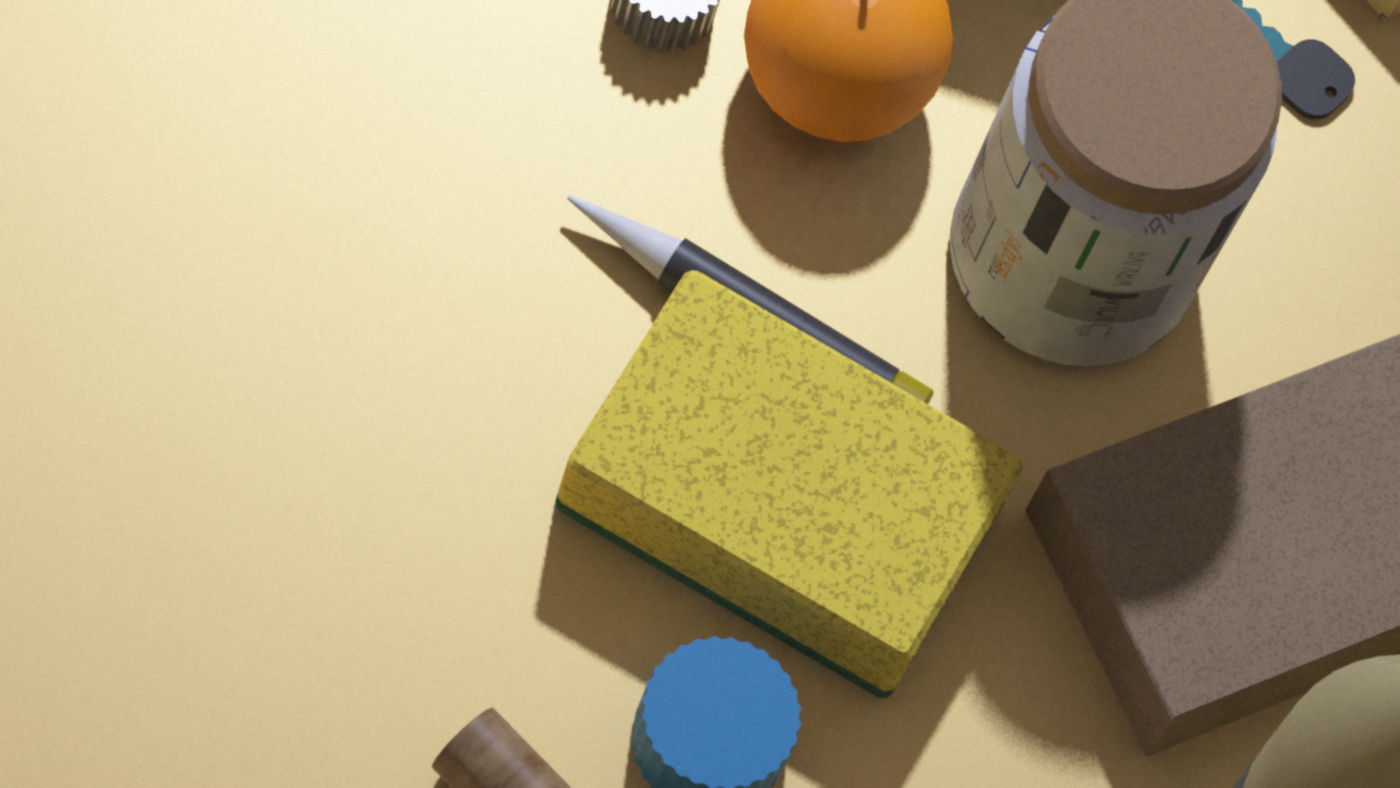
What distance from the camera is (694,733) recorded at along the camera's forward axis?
148.4 cm

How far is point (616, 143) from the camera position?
5.182 feet

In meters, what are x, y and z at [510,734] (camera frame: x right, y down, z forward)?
(-0.054, 0.097, 1.479)

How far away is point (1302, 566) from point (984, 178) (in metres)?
0.147

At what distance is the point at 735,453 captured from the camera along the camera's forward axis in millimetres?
1507

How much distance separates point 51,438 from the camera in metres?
1.518

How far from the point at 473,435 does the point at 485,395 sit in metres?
0.013

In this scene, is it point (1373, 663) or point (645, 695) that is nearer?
point (1373, 663)

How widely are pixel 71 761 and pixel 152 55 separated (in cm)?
22.5

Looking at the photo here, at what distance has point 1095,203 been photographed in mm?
1474

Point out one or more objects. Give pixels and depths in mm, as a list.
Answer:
- key (1307, 71): 1618 mm
- sponge (786, 483): 1505 mm

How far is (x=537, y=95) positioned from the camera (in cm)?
158.2

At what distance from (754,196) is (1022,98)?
12.4 cm

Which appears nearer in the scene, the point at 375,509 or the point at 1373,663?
the point at 1373,663

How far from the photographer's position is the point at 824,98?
5.080 feet

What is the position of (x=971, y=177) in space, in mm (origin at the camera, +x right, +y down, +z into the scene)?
(81, -65, 1549)

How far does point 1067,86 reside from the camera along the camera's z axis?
1468 mm
